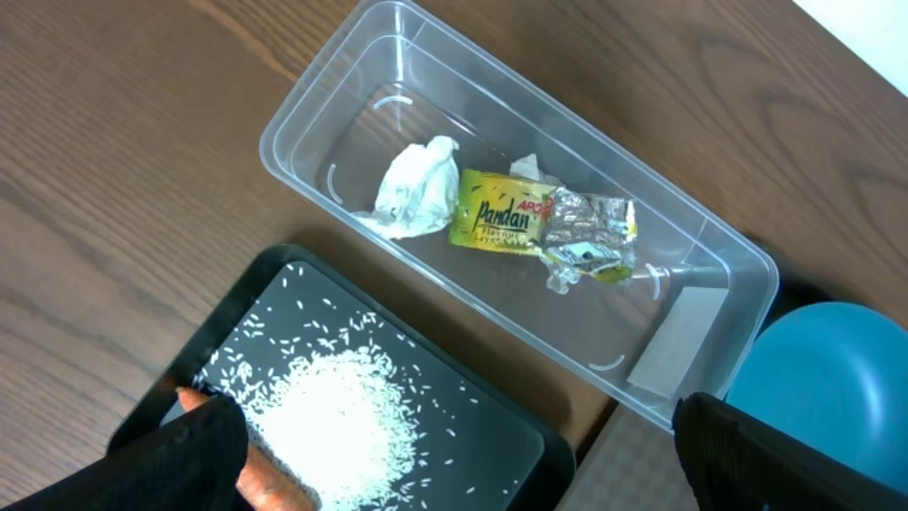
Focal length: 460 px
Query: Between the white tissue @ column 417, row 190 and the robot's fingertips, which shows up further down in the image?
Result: The robot's fingertips.
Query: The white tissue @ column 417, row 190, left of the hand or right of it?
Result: Left.
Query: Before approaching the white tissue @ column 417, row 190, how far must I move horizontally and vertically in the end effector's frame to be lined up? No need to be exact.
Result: Left 0.03 meters / down 0.03 meters.
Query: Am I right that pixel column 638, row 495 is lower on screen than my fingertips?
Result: Yes.
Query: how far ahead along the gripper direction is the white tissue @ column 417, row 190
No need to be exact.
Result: Around 0.24 meters.
